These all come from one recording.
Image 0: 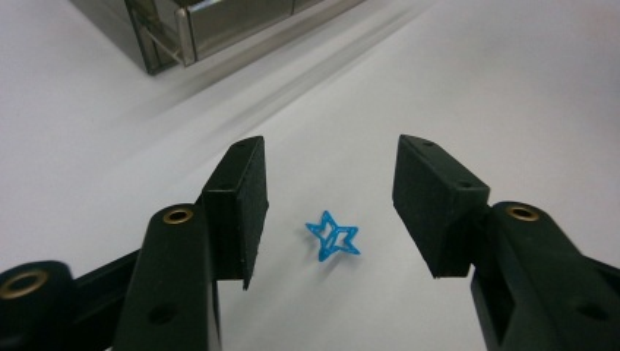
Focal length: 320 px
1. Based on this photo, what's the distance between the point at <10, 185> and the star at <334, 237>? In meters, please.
0.165
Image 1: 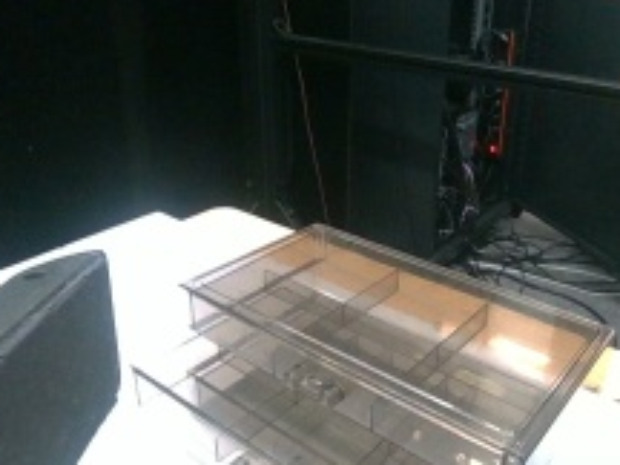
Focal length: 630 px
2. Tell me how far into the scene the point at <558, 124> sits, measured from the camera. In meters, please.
2.034
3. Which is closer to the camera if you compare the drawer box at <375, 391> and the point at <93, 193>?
drawer box at <375, 391>
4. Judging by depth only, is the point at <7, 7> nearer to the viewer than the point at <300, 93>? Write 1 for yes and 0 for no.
1
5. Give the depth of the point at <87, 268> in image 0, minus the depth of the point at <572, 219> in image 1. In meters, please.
-1.873
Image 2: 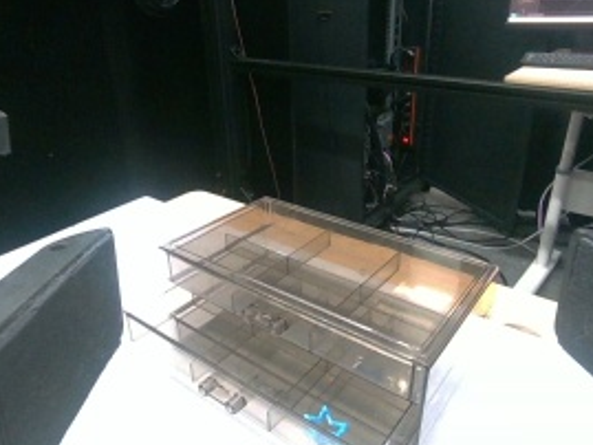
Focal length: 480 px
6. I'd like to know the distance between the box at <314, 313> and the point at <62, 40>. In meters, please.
1.167
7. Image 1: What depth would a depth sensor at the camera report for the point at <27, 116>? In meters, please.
1.239
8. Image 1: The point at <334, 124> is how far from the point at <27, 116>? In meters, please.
0.714
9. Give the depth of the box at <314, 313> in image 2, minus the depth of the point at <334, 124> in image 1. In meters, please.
-1.292
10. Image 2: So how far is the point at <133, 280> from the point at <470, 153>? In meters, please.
1.772
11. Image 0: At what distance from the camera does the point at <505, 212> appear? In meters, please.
0.071
